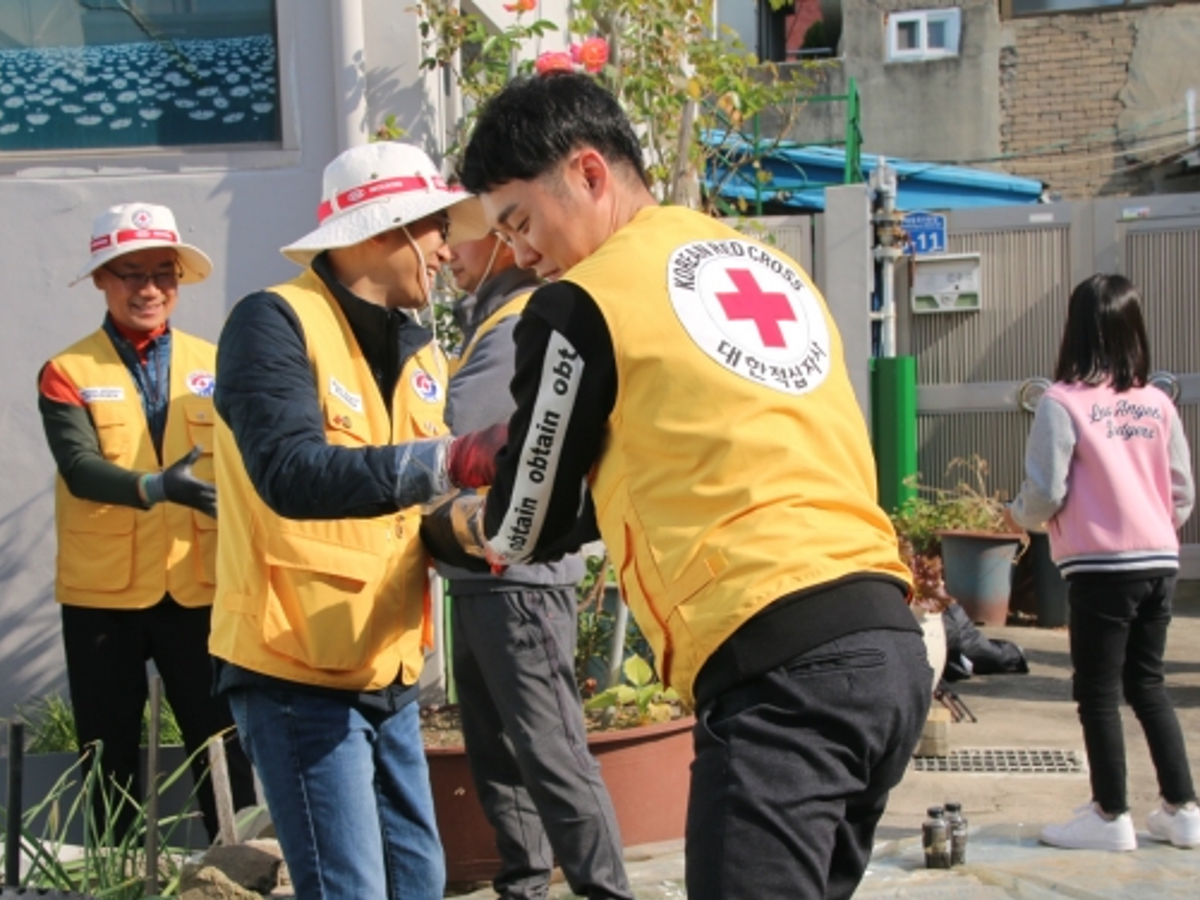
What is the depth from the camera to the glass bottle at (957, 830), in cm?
505.1
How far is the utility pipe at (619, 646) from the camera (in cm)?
571.9
